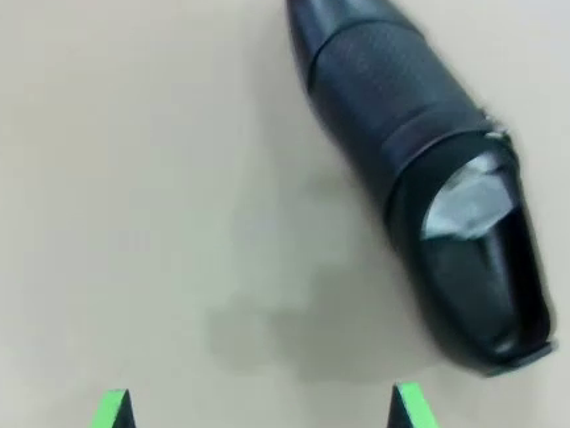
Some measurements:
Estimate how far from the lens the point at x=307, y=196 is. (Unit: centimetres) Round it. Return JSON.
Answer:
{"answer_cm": 30}
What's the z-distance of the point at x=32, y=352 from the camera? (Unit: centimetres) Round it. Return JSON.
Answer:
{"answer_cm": 30}
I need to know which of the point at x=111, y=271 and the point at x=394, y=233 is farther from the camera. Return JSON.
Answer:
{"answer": "point at x=111, y=271"}
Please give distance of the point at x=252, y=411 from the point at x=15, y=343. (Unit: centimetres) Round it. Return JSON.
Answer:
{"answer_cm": 18}
